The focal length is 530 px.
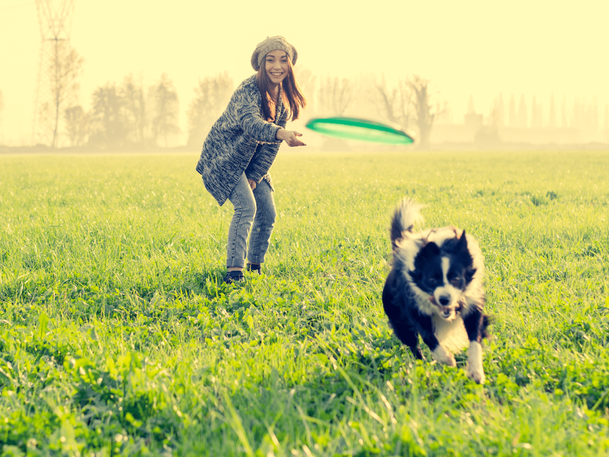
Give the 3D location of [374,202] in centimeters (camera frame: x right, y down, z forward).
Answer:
(129, -48, 984)

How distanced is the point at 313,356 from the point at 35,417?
1.58 m

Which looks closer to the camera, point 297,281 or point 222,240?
point 297,281

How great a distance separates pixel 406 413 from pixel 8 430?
1865 millimetres

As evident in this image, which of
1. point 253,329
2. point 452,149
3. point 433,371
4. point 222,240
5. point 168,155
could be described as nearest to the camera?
point 433,371

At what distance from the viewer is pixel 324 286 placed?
4.73m

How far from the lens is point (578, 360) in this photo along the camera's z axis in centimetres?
320

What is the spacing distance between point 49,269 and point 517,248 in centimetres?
501

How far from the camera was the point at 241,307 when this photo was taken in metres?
4.19

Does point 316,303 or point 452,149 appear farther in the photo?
point 452,149

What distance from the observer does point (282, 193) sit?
11.4 metres

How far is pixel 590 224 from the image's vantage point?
7.30m

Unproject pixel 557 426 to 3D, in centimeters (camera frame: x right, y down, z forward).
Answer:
(116, 91, 245)

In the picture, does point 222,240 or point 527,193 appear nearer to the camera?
point 222,240

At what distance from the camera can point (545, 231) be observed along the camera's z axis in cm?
686

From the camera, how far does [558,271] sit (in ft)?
16.9

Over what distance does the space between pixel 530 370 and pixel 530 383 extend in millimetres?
126

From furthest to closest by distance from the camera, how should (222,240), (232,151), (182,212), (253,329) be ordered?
(182,212), (222,240), (232,151), (253,329)

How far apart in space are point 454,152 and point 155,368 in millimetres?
46573

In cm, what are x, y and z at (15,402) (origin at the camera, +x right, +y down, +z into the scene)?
(-150, 90, 269)

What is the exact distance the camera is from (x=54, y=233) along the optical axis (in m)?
6.64

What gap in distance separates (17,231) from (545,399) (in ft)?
21.3

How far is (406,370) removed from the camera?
311 centimetres
